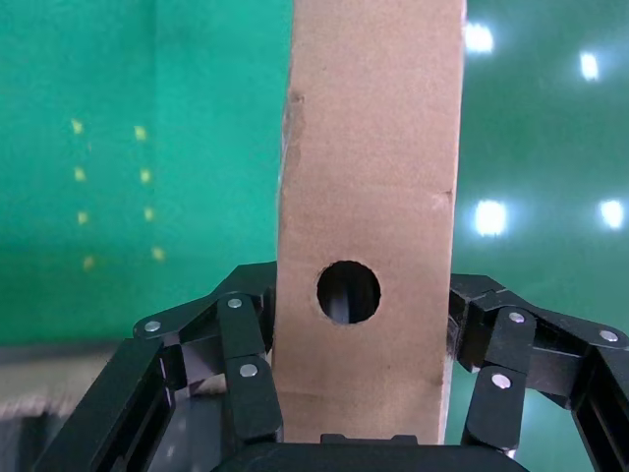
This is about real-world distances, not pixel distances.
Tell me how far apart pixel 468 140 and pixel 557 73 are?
0.787 feet

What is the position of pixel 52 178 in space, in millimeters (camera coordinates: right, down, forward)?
(-300, -66, 495)

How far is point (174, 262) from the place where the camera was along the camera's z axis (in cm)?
52.8

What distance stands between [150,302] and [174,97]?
0.26m

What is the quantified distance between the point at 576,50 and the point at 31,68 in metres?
0.85

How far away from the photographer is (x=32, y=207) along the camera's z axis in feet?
1.60

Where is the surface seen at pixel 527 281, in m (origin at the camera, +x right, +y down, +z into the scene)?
(0.349, 0.075, 0.694)

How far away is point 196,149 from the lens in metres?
0.55

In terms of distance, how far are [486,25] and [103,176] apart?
25.02 inches

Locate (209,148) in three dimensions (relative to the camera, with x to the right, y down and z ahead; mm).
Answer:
(-134, -111, 552)

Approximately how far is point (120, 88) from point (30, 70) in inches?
3.77

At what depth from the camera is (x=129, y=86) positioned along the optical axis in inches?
20.76

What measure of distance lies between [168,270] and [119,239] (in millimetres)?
67

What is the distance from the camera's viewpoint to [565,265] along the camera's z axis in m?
0.72

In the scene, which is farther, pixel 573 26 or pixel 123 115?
pixel 573 26

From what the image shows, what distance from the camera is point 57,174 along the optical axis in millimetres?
497

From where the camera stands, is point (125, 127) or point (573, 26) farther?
point (573, 26)

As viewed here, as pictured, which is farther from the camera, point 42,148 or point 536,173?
point 536,173

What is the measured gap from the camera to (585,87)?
0.76 metres

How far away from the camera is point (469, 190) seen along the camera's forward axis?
673 millimetres

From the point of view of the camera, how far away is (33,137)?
19.40 inches
